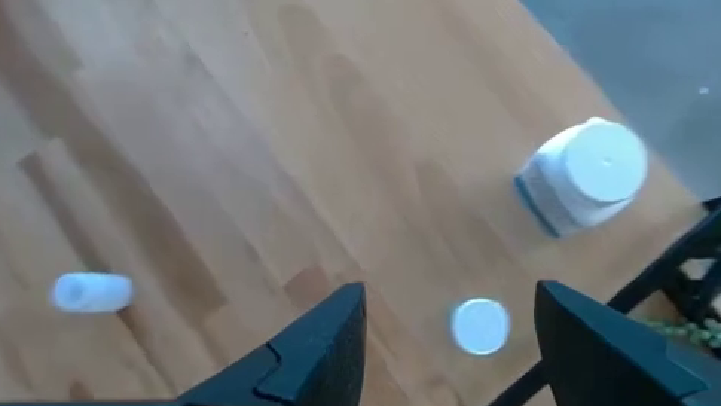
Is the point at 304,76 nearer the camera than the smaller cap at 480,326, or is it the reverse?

smaller cap at 480,326

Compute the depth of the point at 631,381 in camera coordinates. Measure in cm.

6.4

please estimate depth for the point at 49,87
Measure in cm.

50.5

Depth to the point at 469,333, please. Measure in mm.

225

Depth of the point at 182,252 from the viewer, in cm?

46.2

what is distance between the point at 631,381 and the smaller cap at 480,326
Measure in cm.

16.5

